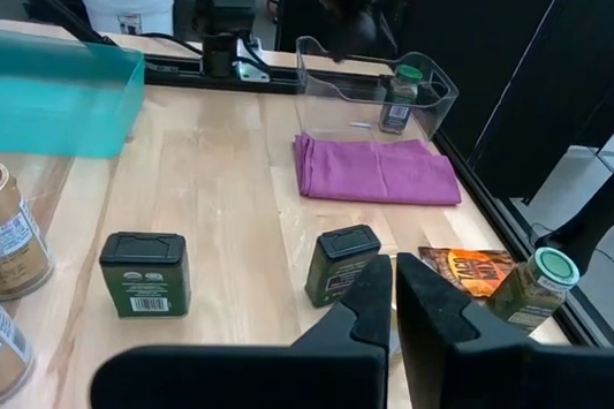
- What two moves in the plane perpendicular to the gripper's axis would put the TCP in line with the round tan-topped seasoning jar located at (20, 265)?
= left: 28.6 centimeters, down: 9.8 centimeters
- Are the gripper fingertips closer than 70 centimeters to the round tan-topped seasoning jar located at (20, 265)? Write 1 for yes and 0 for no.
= 1
